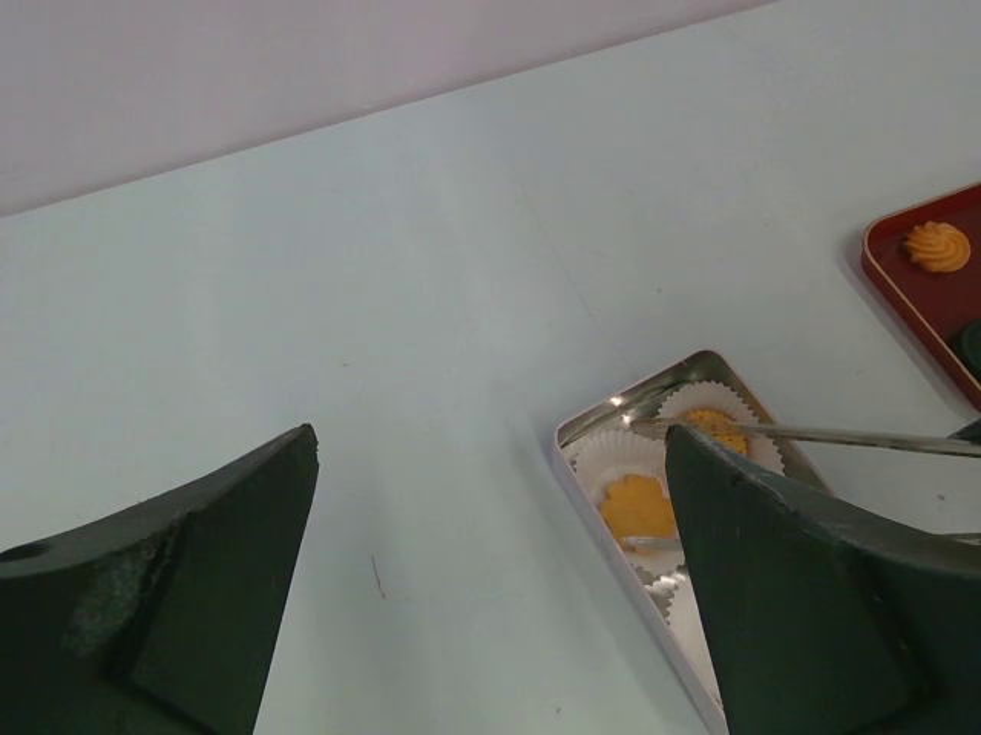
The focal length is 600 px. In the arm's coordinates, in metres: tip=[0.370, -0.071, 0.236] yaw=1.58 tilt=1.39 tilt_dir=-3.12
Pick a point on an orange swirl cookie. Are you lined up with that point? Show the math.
Orange swirl cookie: at (938, 245)
Spot straight below the gripper: (524, 590)
Error right in the image ≈ 0.295 m
Error up in the image ≈ 0.217 m
Image right, in the arm's axes = (cos(yaw), sin(yaw)) = (cos(1.58), sin(1.58)) = (-0.009, 1.000)
Image up, in the arm's axes = (-sin(yaw), cos(yaw)) = (-1.000, -0.009)
Move = error right × image right + error up × image up = 0.295 × (-0.009, 1.000) + 0.217 × (-1.000, -0.009) = (-0.220, 0.293) m
New position = tip + move = (0.370, -0.071) + (-0.220, 0.293) = (0.150, 0.222) m
Length of the move = √((-0.220)² + 0.293²) = 0.366 m
Lined up (within 0.02 m)? 0.366 ≥ 0.02, so no
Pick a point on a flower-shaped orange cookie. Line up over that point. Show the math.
Flower-shaped orange cookie: at (635, 509)
Spot straight below the gripper: (524, 590)
Error right in the image ≈ 0.066 m
Error up in the image ≈ 0.040 m
Image right, in the arm's axes = (cos(yaw), sin(yaw)) = (cos(1.58), sin(1.58)) = (-0.009, 1.000)
Image up, in the arm's axes = (-sin(yaw), cos(yaw)) = (-1.000, -0.009)
Move = error right × image right + error up × image up = 0.066 × (-0.009, 1.000) + 0.040 × (-1.000, -0.009) = (-0.041, 0.066) m
New position = tip + move = (0.370, -0.071) + (-0.041, 0.066) = (0.329, -0.005) m
Length of the move = √((-0.041)² + 0.066²) = 0.078 m
Lined up before the move (within 0.02 m)? 0.078 ≥ 0.02, so no
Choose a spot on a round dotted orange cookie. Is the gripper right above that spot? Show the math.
Round dotted orange cookie: at (713, 421)
Spot straight below the gripper: (524, 590)
Error right in the image ≈ 0.119 m
Error up in the image ≈ 0.092 m
Image right, in the arm's axes = (cos(yaw), sin(yaw)) = (cos(1.58), sin(1.58)) = (-0.009, 1.000)
Image up, in the arm's axes = (-sin(yaw), cos(yaw)) = (-1.000, -0.009)
Move = error right × image right + error up × image up = 0.119 × (-0.009, 1.000) + 0.092 × (-1.000, -0.009) = (-0.093, 0.118) m
New position = tip + move = (0.370, -0.071) + (-0.093, 0.118) = (0.277, 0.047) m
Length of the move = √((-0.093)² + 0.118²) = 0.150 m
Lined up (within 0.02 m)? 0.150 ≥ 0.02, so no
